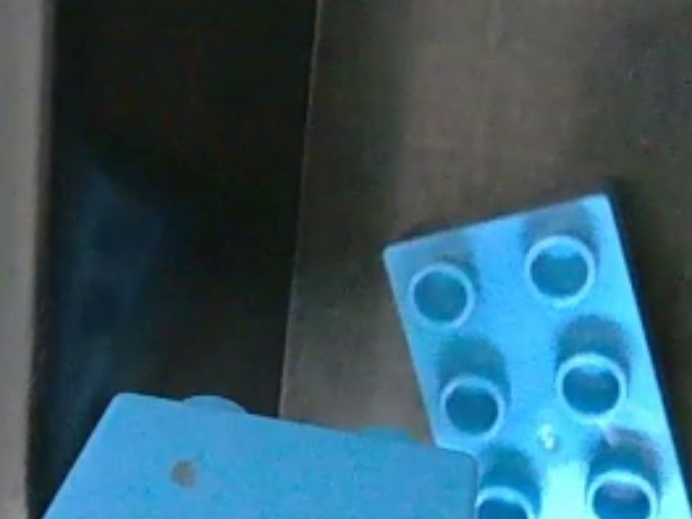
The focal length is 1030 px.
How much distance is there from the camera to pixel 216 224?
13.9 centimetres

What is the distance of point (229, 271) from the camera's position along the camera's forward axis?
14.5 cm

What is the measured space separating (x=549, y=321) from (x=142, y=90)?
0.210 ft

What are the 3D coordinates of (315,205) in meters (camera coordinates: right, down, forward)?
(-0.005, -0.009, 0.167)

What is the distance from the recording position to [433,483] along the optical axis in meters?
0.081

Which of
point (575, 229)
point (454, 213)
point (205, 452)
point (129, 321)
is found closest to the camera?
point (205, 452)

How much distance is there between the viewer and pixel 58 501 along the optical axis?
0.075 m

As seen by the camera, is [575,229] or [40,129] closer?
[40,129]

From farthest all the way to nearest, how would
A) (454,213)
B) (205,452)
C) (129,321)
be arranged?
1. (454,213)
2. (129,321)
3. (205,452)

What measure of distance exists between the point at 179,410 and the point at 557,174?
0.289 ft

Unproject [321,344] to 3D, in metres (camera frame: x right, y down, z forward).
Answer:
(-0.004, 0.014, 0.171)

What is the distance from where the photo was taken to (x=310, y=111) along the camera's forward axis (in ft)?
0.543

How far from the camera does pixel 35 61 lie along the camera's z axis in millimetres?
96

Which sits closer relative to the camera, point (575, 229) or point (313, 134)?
point (575, 229)

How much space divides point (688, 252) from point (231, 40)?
0.237ft

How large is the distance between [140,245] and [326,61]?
0.057 m

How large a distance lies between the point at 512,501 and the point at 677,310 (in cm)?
3.7

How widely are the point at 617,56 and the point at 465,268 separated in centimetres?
3.8

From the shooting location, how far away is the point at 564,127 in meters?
0.155

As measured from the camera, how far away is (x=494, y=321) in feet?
0.476

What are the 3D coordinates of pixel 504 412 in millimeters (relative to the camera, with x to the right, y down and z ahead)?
(21, 21, 143)

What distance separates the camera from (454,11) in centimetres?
15.7
